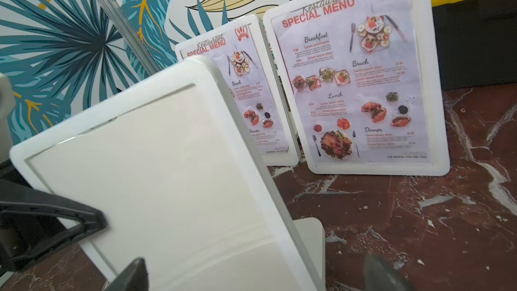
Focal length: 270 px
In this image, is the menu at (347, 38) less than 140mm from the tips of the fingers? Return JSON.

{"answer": false}

